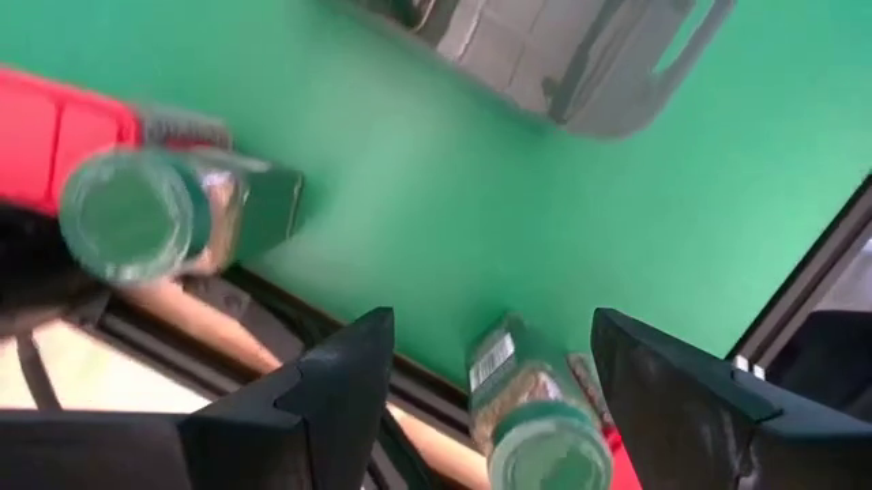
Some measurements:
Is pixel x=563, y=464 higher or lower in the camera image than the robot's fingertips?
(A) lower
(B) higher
A
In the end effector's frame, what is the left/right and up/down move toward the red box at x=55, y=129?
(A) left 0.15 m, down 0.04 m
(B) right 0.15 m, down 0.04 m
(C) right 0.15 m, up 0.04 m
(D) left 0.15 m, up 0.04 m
D
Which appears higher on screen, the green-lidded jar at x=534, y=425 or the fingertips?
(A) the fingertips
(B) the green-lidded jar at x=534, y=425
A
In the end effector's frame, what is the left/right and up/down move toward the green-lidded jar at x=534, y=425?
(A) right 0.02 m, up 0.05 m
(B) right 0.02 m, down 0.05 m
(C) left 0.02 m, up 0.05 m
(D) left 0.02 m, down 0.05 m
B
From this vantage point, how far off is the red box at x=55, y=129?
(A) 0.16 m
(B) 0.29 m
A
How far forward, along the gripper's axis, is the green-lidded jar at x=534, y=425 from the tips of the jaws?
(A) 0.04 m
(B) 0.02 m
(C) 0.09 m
B
